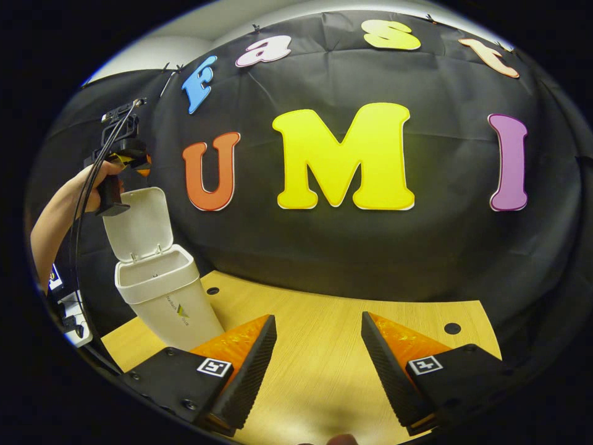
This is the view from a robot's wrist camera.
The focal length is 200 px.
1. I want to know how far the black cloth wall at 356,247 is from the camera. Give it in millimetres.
487
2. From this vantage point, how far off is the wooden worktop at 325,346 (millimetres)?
392
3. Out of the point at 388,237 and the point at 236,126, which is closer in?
point at 388,237
